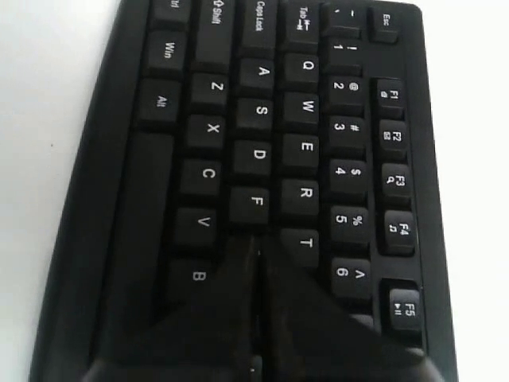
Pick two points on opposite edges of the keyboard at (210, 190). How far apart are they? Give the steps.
True size ≈ 14.3 cm
Edges: (68, 191), (437, 189)
Apparent size = sqrt((437 - 68)^2 + (191 - 189)^2) = 369 px
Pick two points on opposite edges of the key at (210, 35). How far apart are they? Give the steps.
True size ≈ 1.4 cm
Edges: (197, 34), (231, 37)
Apparent size = sqrt((231 - 197)^2 + (37 - 34)^2) = 34 px
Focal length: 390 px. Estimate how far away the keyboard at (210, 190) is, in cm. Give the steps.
Distance from the camera = focal length * true size / apparent size = 390 * 14.3 / 369 = 15.1 cm
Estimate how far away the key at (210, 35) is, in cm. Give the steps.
Distance from the camera = focal length * true size / apparent size = 390 * 1.4 / 34 = 16.1 cm
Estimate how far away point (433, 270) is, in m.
0.15
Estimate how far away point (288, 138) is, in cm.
15.5
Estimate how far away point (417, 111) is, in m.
0.17
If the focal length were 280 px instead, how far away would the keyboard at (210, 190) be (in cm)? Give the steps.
Distance from the camera = focal length * true size / apparent size = 280 * 14.3 / 369 = 10.9 cm
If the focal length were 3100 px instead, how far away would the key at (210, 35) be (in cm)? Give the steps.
Distance from the camera = focal length * true size / apparent size = 3100 * 1.4 / 34 = 127.6 cm
